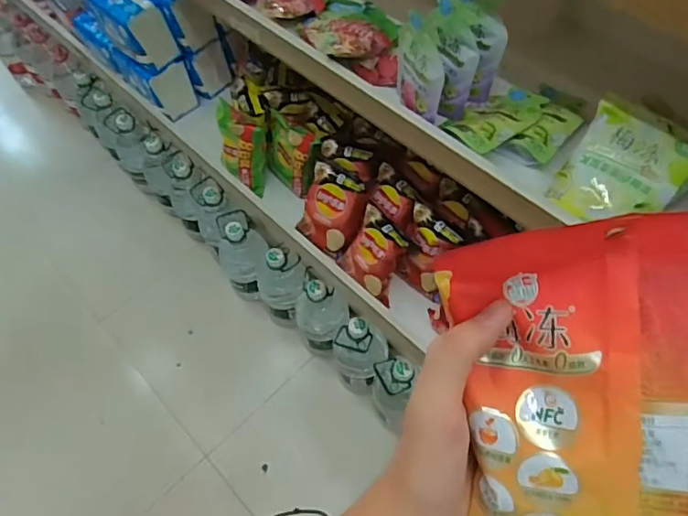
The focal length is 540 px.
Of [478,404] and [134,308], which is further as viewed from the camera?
[134,308]

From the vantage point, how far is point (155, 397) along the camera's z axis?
164.0 centimetres

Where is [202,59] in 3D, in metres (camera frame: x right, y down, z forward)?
(-0.387, -0.543, 1.486)

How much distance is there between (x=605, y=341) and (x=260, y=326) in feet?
5.684

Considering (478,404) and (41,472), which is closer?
(478,404)

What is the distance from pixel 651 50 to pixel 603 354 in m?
0.936

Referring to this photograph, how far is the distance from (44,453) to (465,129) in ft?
4.852

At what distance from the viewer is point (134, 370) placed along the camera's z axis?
5.503 feet

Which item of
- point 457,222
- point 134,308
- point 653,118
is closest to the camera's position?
point 653,118

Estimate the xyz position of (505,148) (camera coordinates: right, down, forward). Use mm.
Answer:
(269, -182, 903)

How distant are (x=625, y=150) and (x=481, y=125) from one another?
21.7 centimetres

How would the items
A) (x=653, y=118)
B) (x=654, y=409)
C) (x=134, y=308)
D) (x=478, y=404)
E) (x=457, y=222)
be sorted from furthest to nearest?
1. (x=134, y=308)
2. (x=457, y=222)
3. (x=653, y=118)
4. (x=478, y=404)
5. (x=654, y=409)

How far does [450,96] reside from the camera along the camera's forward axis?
2.988 ft

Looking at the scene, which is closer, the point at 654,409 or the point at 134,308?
the point at 654,409

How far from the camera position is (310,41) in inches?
40.65

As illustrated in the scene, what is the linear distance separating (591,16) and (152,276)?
1474mm

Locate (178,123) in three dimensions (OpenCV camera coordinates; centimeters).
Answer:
(-46.2, -37.7, 151.6)

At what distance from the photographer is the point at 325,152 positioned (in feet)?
4.045

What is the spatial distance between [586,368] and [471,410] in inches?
2.38

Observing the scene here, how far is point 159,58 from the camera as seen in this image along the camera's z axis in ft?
4.503

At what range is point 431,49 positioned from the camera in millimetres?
824

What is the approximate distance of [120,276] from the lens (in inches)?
73.26

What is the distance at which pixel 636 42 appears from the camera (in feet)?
3.212
